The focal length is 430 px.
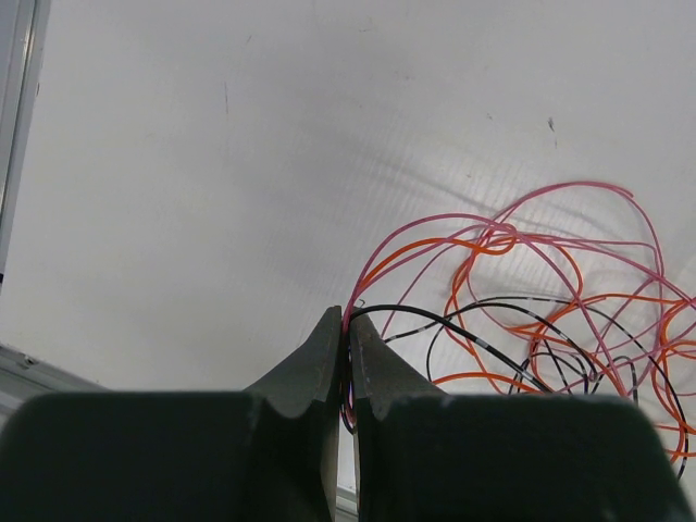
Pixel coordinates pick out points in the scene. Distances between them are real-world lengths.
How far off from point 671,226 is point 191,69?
292 millimetres

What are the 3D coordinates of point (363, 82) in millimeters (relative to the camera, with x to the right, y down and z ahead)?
(16, -106, 238)

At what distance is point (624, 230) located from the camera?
238 mm

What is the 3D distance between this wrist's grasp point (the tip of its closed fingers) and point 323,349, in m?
0.047

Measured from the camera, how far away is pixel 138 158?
0.265 m

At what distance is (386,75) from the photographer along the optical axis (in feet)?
0.772

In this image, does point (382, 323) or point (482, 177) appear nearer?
point (482, 177)

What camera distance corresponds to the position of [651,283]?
9.54 inches

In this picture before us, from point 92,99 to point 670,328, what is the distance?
378 mm

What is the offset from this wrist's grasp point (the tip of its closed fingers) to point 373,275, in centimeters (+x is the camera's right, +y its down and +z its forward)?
(2.5, -1.3, 11.6)

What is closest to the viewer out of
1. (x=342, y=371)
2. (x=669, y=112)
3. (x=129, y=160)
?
(x=342, y=371)

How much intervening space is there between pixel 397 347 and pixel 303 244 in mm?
90

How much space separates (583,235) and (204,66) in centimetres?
24.1

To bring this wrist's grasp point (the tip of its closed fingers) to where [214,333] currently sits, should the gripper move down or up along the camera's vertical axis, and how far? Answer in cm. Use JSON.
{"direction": "down", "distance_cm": 2.6}

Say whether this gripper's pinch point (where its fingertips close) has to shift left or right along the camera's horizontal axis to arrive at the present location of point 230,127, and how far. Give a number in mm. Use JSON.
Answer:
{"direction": "left", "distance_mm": 61}

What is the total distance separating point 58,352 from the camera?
309mm

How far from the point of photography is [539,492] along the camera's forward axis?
28 mm

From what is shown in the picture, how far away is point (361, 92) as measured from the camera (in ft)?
0.785

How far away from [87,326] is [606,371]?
348 mm

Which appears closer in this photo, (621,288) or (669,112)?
(669,112)

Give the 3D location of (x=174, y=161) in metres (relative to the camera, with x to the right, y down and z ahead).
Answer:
(-0.099, -0.067, 0.263)

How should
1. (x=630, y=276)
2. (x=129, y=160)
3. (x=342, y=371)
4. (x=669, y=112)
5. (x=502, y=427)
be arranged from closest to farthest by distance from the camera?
(x=502, y=427)
(x=342, y=371)
(x=669, y=112)
(x=630, y=276)
(x=129, y=160)

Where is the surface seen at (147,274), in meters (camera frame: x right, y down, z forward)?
(-0.125, 0.003, 0.284)

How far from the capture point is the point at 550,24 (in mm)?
218

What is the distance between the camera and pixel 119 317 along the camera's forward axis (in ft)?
0.969

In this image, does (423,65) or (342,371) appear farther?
(423,65)

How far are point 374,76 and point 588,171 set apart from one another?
132 millimetres
